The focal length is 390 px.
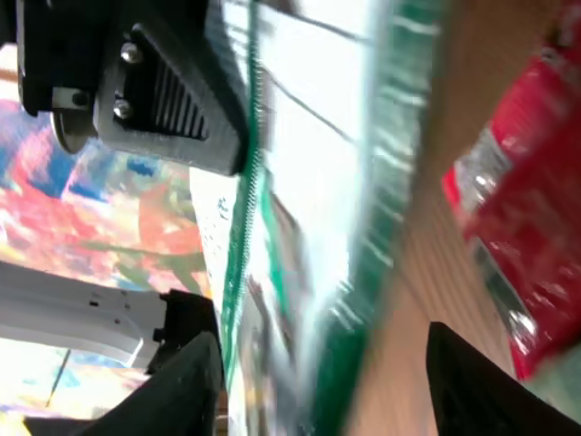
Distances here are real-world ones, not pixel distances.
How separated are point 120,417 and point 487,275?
0.492ft

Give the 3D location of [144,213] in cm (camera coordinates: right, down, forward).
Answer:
(-38.5, -1.1, 106.5)

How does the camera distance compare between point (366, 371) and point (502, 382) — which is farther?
point (366, 371)

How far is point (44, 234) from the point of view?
1.075 m

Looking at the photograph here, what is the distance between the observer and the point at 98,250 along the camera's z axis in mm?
1134

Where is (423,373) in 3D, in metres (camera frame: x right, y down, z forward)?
(0.084, 0.098, 0.243)

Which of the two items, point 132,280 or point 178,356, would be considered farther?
point 132,280

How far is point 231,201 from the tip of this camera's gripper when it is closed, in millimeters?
54

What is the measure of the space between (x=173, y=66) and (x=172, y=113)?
0.015 metres

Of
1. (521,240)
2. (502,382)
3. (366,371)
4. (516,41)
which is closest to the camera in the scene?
(502,382)

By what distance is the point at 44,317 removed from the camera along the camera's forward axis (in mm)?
351

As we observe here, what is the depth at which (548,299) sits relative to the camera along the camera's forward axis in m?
0.134

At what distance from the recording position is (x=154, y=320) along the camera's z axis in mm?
399

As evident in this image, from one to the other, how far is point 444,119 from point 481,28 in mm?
56

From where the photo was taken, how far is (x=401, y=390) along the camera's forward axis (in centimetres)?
26.3

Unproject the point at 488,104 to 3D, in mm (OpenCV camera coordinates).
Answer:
(112, -64, 214)

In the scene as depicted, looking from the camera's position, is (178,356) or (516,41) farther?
(516,41)

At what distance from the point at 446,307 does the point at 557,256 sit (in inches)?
4.16

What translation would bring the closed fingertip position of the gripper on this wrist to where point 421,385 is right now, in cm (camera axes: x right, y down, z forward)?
(7.7, 7.1, 14.6)

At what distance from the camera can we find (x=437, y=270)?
240 millimetres

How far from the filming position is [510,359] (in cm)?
17.8

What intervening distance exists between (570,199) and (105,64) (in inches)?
6.78

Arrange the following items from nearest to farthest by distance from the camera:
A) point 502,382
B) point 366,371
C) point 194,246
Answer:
point 502,382 → point 366,371 → point 194,246

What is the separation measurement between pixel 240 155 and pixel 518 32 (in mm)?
177

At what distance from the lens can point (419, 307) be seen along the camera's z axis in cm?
25.4

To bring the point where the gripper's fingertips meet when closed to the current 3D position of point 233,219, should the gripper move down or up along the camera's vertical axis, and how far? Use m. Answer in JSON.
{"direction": "up", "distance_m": 0.034}

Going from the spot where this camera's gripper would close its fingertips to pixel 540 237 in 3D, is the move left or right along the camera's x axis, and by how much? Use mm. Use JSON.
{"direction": "right", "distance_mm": 85}
